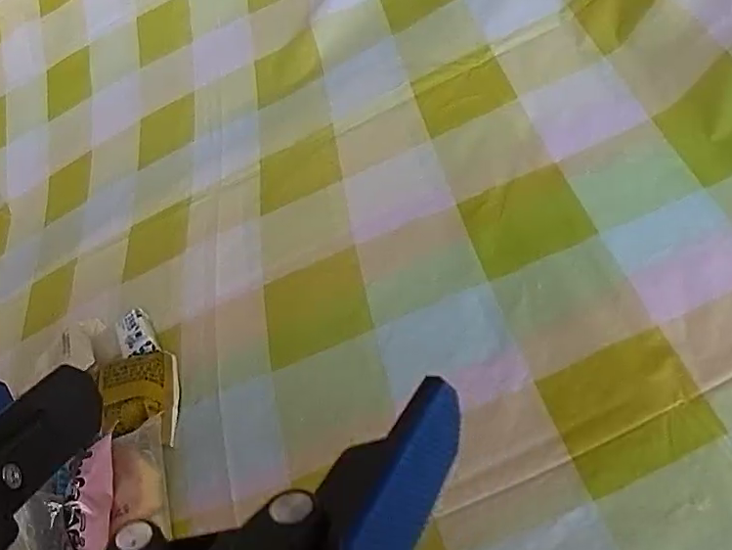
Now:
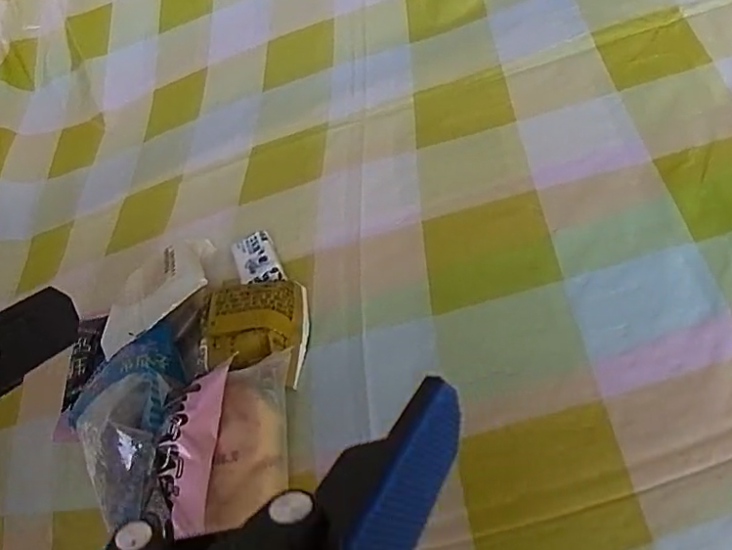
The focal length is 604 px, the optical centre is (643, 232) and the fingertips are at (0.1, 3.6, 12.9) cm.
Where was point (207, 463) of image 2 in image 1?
[106, 516]
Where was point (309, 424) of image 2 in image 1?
[183, 476]
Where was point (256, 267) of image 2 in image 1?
[133, 342]
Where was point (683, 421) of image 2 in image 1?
[474, 452]
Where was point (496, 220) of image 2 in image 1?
[322, 277]
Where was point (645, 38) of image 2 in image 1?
[458, 81]
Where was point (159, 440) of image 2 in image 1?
[65, 501]
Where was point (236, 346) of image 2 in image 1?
[120, 415]
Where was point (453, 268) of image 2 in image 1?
[288, 326]
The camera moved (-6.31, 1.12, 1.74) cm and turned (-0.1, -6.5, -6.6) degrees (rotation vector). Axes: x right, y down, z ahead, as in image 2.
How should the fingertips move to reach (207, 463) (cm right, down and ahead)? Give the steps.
Same point in image 1: (106, 516)
Lens distortion: too large to triangulate
Depth ≈ 15.5 cm
Right of the camera ≈ -14.9 cm
Down from the camera ≈ 7.9 cm
From the fingertips = (right, down, depth) − fingertips = (-14.9, 7.9, 15.5) − (0.1, 3.6, 12.9) = (-15.0, 4.3, 2.6) cm
Between the fingers? no
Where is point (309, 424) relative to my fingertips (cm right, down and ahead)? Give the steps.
Same point in image 1: (183, 476)
Lens distortion: too large to triangulate
Depth ≈ 20.0 cm
Right of the camera ≈ -13.0 cm
Down from the camera ≈ 7.5 cm
From the fingertips = (right, down, depth) − fingertips = (-13.0, 7.5, 20.0) − (0.1, 3.6, 12.9) = (-13.1, 3.9, 7.1) cm
Between the fingers? no
